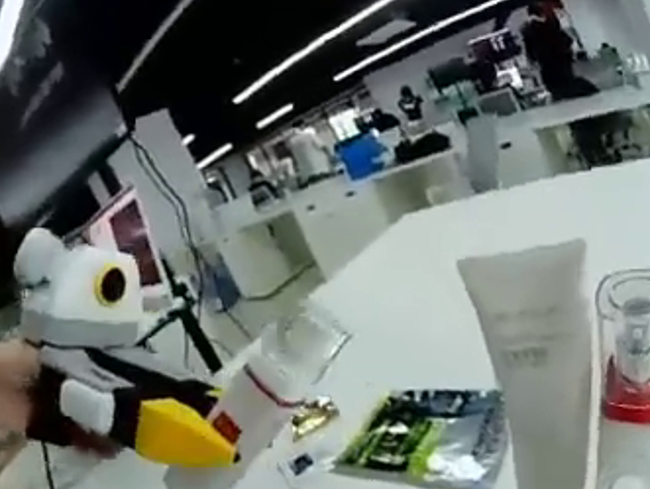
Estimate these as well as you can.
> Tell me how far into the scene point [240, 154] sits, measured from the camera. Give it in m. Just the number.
5.383
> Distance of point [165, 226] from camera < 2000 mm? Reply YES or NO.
NO
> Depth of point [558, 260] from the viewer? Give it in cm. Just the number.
15.2
